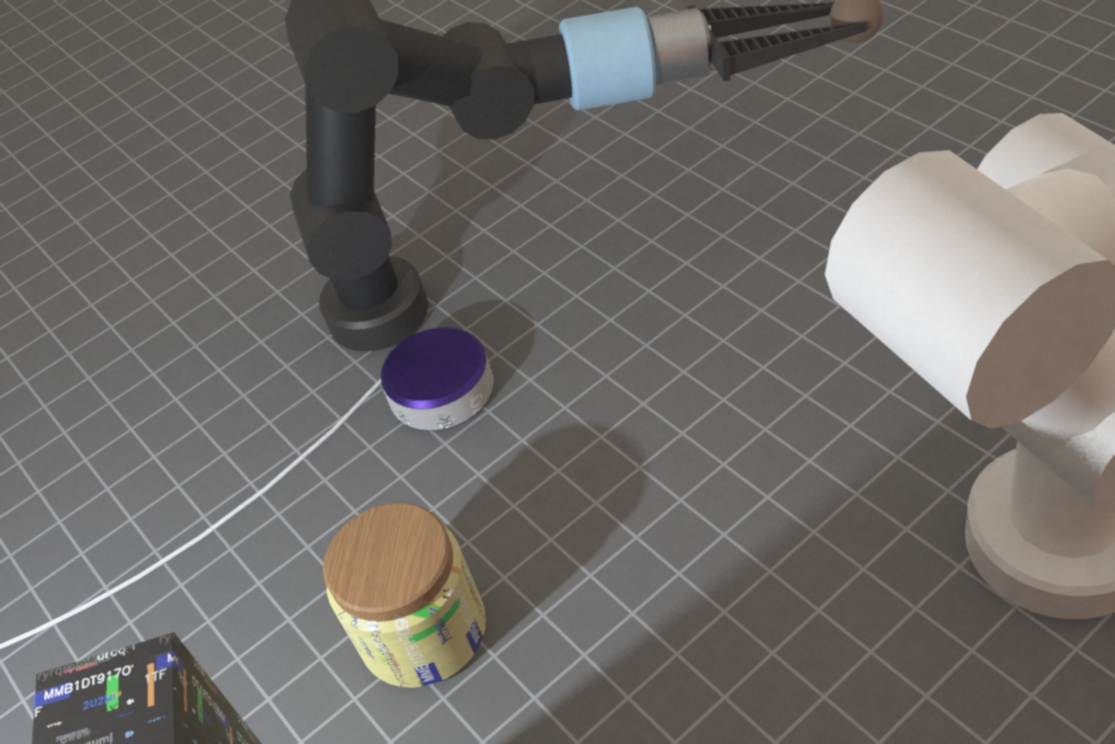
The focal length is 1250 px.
Straight-line distance, the surface at column 728, row 77 to the can located at column 437, row 378: 32.6 cm.
The camera sees the jar located at column 404, row 594 at a depth of 75.7 cm.
The camera is separated from the surface at column 460, row 402 by 95.0 cm.
The distance from the jar located at column 404, row 594 to the surface at column 510, row 479 is 18.6 cm.
In camera coordinates, the can located at column 437, row 378 has a depth of 95.9 cm.
The photo places the surface at column 517, row 101 at a depth of 99.0 cm.
